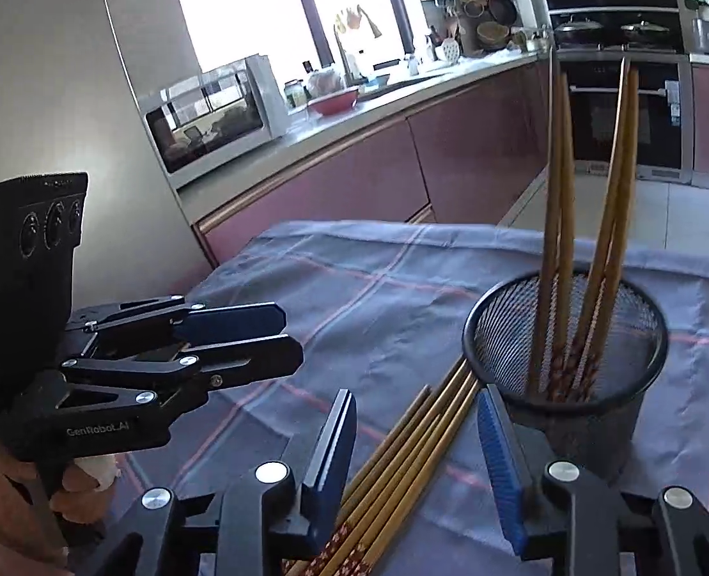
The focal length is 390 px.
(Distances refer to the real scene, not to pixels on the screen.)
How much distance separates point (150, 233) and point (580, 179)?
2.265 metres

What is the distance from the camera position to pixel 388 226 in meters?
0.482

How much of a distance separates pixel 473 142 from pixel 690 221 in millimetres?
1140

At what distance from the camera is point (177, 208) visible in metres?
0.596

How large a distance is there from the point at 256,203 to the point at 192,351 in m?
0.695

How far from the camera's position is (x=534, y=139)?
6.476 feet

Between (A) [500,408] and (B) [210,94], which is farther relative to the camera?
(B) [210,94]

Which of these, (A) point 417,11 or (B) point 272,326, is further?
(A) point 417,11

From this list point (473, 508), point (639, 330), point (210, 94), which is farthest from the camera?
point (210, 94)

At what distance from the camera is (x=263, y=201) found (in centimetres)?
81.3

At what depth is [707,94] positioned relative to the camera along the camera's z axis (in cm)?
120.3

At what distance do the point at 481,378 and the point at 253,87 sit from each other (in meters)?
0.966

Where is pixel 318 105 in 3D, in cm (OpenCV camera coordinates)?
(-13.1, -57.7, 115.1)

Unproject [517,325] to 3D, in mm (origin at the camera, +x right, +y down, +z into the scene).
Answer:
(79, 18, 179)

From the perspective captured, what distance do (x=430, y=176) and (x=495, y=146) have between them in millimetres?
563

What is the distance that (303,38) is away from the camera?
154.9 cm

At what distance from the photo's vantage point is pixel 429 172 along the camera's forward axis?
48.73 inches

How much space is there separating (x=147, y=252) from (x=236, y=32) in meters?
1.237

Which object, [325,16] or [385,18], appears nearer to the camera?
[325,16]

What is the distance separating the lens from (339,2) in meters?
1.651

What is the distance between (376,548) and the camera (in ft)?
0.580

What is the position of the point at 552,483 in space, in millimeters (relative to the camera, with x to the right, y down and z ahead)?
(40, 41, 67)

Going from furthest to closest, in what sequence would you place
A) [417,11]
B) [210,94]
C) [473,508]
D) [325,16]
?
[417,11] → [325,16] → [210,94] → [473,508]
